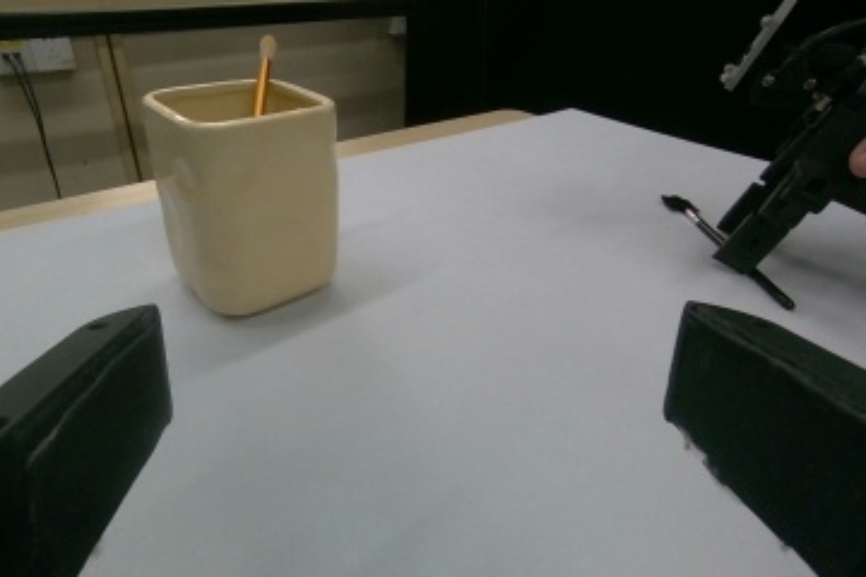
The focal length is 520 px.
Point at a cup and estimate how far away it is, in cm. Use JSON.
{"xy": [244, 164], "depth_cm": 24.3}
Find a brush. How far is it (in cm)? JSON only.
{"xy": [677, 203], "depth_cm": 43.1}
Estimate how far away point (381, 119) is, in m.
1.953
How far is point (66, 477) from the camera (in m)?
0.061
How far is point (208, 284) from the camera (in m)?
0.279
